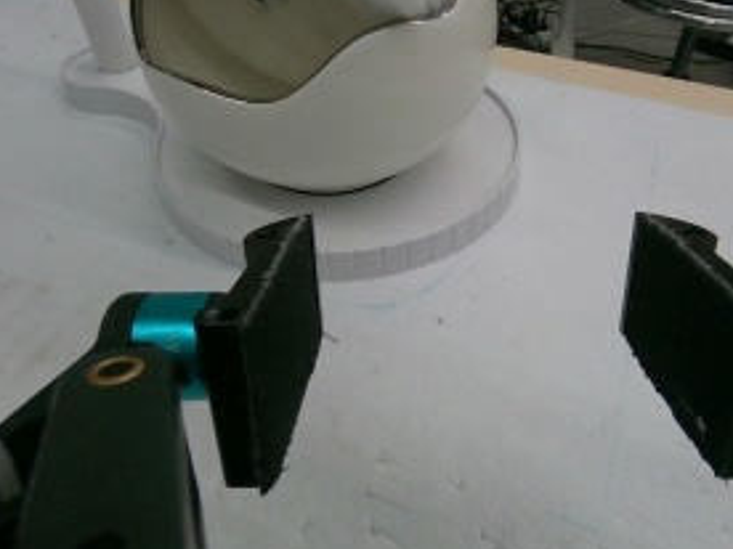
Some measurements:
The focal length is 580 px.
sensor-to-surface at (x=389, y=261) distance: 22 centimeters
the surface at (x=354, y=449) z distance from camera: 18 centimeters
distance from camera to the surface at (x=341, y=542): 16 centimeters
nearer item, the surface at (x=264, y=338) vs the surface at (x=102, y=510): The surface at (x=102, y=510)
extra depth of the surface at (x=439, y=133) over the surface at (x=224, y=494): 5 centimeters
